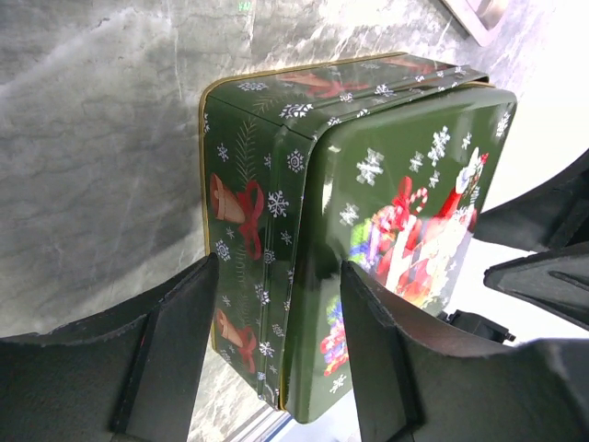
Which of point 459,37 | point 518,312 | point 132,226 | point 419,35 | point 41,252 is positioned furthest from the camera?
point 518,312

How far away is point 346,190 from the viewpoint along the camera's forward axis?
0.13 metres

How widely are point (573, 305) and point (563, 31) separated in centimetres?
56.7

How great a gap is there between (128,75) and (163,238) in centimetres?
6.8

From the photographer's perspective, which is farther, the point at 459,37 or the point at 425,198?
the point at 459,37

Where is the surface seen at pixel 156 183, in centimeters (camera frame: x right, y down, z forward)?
(-5.3, -1.5, 13.9)

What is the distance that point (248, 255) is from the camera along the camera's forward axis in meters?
0.15

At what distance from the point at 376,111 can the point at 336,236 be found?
4.8 cm

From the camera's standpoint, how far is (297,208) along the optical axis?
0.402 feet

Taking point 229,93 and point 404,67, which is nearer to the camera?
point 229,93

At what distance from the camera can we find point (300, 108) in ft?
0.40

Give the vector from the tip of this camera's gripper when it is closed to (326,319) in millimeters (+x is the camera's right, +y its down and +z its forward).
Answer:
(20, 23, 3)

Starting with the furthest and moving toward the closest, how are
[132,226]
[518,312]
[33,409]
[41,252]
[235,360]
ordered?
[518,312] > [235,360] > [132,226] > [41,252] > [33,409]

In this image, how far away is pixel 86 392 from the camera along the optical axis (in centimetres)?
5.8

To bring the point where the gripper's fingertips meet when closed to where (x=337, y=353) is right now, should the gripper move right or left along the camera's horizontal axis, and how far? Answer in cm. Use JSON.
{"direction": "right", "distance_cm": 2.7}

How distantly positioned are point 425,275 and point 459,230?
0.135 ft

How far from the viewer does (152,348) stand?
82 mm

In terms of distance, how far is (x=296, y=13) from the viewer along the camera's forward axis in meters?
0.15

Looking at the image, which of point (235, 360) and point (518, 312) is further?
point (518, 312)

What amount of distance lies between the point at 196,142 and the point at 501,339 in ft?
1.64

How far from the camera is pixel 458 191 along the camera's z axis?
0.21 metres

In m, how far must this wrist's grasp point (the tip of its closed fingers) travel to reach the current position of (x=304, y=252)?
0.02

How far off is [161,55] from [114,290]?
0.09 metres

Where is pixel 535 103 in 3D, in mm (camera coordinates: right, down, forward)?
(422, -209, 622)

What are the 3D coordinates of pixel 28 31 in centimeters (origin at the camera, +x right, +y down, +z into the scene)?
(-6.7, -4.8, 9.0)

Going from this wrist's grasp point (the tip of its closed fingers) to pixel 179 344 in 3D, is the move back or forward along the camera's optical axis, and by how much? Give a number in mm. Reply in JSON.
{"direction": "back", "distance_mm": 48}

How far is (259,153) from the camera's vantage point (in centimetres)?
12.4
